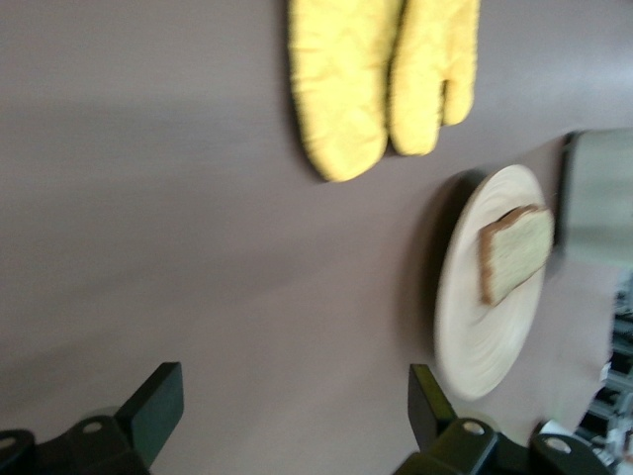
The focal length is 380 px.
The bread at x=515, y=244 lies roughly 44 cm from the fingertips.
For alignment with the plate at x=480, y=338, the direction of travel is right.
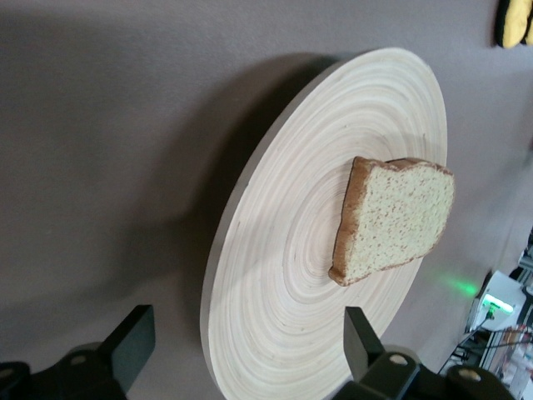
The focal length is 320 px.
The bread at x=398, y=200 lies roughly 20 cm from the fingertips.
